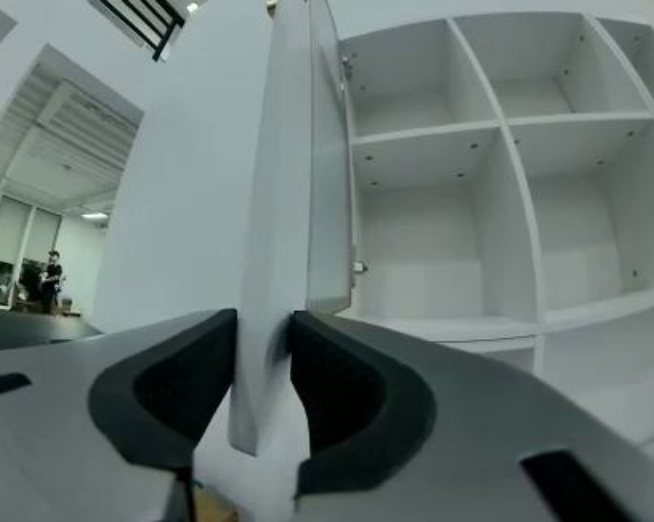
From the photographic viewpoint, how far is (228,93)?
2.829ft

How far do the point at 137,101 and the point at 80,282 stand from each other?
5.41 meters

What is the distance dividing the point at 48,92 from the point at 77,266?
4.80 meters

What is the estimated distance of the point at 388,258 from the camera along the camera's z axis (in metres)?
0.61

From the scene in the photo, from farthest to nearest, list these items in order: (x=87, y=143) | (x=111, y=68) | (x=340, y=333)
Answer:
(x=87, y=143), (x=111, y=68), (x=340, y=333)

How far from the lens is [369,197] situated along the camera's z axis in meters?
0.63

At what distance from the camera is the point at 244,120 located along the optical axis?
803 mm

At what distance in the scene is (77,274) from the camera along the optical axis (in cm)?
378.4

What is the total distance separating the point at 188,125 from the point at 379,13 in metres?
1.00

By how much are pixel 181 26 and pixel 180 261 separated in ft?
7.78

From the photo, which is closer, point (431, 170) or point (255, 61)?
point (431, 170)

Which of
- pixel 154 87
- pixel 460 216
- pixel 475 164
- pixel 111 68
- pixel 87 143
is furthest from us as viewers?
pixel 87 143

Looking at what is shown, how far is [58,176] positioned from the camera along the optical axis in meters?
2.10

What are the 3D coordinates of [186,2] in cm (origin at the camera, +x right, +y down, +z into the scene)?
(-211.3, -419.6, 206.9)

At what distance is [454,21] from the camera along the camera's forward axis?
1.250 ft

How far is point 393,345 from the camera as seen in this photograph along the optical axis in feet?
0.27

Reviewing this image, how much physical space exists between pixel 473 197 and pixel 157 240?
108.7cm

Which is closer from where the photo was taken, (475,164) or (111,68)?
(475,164)

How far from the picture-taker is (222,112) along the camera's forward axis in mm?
853

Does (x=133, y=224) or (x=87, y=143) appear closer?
(x=133, y=224)

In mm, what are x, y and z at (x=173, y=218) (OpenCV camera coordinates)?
(-607, -148, 837)

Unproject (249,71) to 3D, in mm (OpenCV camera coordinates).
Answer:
(-324, -863, 848)

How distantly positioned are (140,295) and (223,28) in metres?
1.70
